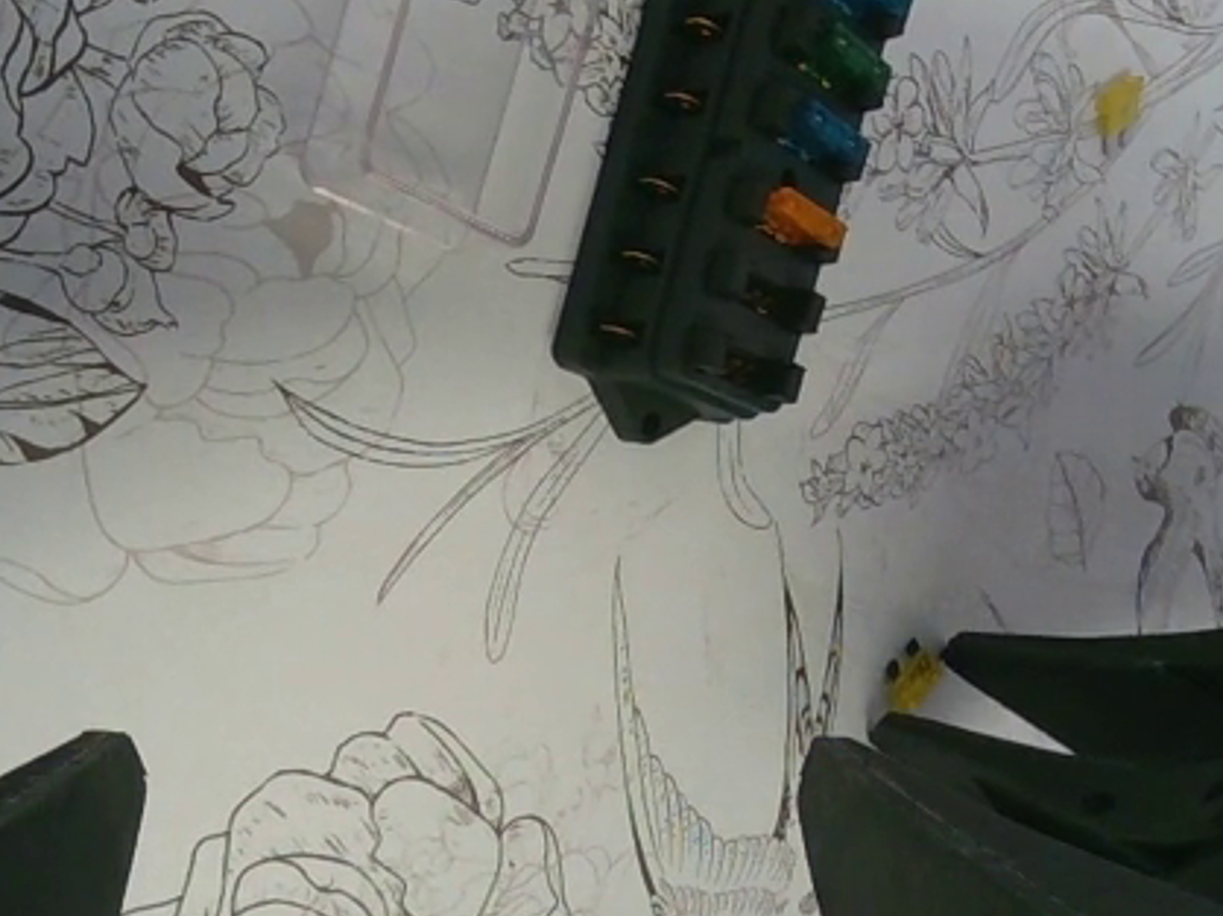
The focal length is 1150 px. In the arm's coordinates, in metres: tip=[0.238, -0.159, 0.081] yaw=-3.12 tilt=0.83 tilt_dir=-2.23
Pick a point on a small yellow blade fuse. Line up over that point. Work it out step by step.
Small yellow blade fuse: pixel (1116, 100)
Where the gripper would land: (205, 625)
Offset right in the picture ~ 0.290 m
Offset up in the picture ~ 0.116 m
Picture right, in the arm's axes = (cos(yaw), sin(yaw)) = (cos(-3.12), sin(-3.12)) = (-1.000, -0.022)
Picture up, in the arm's axes = (-sin(yaw), cos(yaw)) = (0.022, -1.000)
Move = offset right * picture right + offset up * picture up = 0.290 * (-1.000, -0.022) + 0.116 * (0.022, -1.000) = (-0.287, -0.122) m
Target = tip + move = (0.238, -0.159) + (-0.287, -0.122) = (-0.049, -0.281) m
Length of the move = sqrt((-0.287)**2 + (-0.122)**2) = 0.312 m
Lined up already (within 0.02 m)? 0.312 >= 0.02, so no
